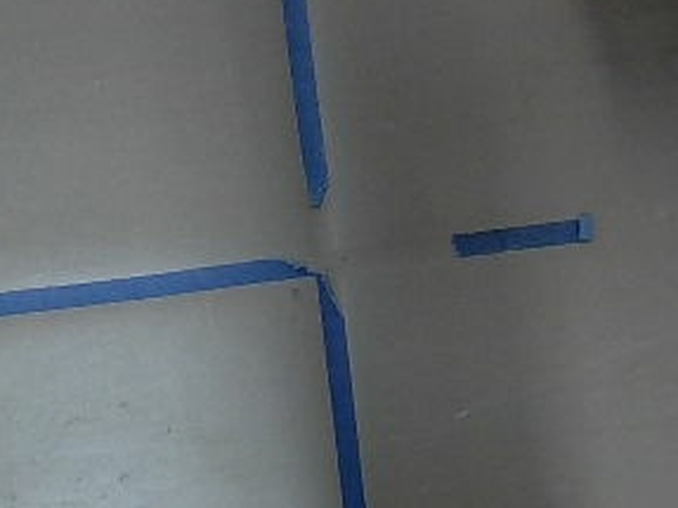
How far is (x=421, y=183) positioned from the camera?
47.9 centimetres

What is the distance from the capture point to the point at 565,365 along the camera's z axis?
0.486 metres

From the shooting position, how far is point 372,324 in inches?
18.88

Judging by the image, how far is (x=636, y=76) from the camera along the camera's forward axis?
48.4 cm

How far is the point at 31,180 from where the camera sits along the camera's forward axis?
468mm

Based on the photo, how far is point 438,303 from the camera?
481 millimetres

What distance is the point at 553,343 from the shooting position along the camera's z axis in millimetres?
485

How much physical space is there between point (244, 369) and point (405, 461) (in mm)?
82

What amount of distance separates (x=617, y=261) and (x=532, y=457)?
0.094 metres

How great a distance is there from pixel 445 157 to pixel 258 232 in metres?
0.087

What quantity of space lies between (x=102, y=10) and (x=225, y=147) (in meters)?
0.077

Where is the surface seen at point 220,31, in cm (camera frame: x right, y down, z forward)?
(-5.0, -9.4, 47.2)

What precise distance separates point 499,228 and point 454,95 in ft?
0.197

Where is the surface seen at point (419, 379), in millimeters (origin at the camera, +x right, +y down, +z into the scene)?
(35, 55, 482)

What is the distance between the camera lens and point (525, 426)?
48.6cm

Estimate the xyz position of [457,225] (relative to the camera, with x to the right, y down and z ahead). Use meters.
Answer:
(0.051, -0.012, 0.481)

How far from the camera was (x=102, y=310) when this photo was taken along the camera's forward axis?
472 millimetres

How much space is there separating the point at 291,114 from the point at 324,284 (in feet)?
0.243
